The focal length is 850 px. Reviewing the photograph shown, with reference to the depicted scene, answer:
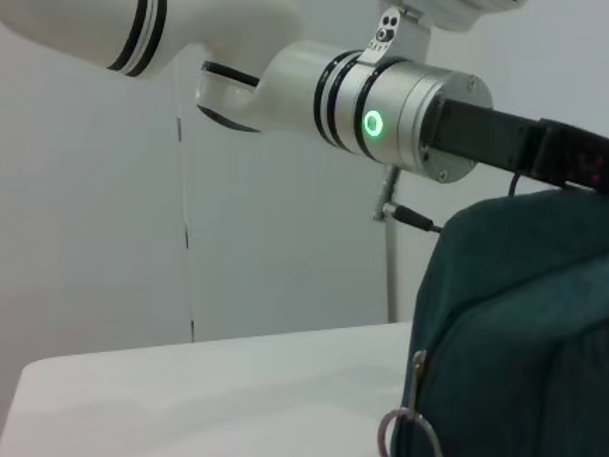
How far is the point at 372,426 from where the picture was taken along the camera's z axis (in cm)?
62.7

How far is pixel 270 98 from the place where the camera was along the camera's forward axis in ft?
1.71

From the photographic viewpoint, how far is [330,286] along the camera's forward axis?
1656 millimetres

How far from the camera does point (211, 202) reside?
159.4cm

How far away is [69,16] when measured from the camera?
46.6 centimetres

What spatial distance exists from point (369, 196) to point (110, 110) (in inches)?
19.70

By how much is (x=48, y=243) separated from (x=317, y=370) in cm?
97.8

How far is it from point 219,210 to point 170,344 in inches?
11.24

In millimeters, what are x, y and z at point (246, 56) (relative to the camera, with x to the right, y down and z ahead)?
(-37, -109, 537)

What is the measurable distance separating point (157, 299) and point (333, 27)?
611 millimetres

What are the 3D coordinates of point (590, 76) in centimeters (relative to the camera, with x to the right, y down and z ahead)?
(29.7, -15.9, 87.6)

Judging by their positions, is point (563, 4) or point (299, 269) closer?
point (563, 4)

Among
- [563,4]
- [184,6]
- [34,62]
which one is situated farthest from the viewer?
[34,62]

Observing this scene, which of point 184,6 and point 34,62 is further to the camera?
point 34,62

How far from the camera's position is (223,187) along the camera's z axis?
1.58 meters

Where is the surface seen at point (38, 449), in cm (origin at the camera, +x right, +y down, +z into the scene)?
(-18.2, 15.1, 59.5)

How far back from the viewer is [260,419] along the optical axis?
64.4 cm

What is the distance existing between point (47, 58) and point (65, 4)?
110.1cm

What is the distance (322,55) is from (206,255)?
1.15 m

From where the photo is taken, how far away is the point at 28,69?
4.939 feet

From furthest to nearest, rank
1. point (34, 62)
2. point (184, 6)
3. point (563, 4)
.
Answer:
1. point (34, 62)
2. point (563, 4)
3. point (184, 6)

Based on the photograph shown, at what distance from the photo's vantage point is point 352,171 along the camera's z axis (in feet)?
5.21

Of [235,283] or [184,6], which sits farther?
[235,283]
